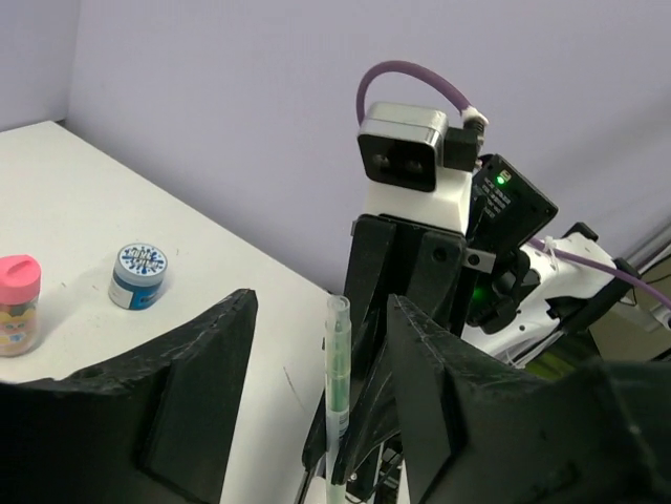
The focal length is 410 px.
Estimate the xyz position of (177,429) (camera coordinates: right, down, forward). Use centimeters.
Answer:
(-3.2, 3.5, 8.2)

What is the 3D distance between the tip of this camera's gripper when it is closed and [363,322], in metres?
0.066

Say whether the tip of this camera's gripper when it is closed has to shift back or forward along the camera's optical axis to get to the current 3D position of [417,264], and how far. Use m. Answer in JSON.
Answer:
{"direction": "forward", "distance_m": 0.060}

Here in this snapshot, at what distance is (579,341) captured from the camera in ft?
10.555

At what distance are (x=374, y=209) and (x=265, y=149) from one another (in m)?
0.550

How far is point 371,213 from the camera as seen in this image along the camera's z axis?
0.791ft

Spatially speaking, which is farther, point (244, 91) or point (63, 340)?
point (244, 91)

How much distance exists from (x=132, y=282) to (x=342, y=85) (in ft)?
1.416

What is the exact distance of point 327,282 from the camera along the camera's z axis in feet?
2.800

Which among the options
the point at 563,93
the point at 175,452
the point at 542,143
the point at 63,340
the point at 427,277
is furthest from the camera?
the point at 542,143

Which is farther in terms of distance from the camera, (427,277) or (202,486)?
(427,277)

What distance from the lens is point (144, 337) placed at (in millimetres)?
548

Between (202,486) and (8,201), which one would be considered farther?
(8,201)

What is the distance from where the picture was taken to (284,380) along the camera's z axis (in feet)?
1.995

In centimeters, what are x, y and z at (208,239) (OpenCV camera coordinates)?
(-23.2, -2.9, 74.8)

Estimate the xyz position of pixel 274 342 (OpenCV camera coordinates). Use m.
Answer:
(-0.097, 0.137, 0.652)

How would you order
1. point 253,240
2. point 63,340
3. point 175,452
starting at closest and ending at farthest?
point 175,452 → point 63,340 → point 253,240

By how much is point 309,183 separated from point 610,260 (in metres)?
0.484

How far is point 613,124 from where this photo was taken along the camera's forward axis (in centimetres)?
58.1

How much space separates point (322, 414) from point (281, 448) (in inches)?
15.54

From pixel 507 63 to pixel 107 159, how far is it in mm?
710

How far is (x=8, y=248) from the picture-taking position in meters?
0.545

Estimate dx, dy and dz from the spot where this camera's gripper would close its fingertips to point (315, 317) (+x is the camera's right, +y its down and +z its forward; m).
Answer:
(-0.031, 0.094, 0.591)

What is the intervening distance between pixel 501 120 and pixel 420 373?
0.622 meters

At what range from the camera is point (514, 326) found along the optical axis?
513mm

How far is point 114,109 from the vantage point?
77.7 cm

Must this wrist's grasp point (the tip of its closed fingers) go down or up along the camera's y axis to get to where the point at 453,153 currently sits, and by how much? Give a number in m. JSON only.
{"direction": "up", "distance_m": 0.068}
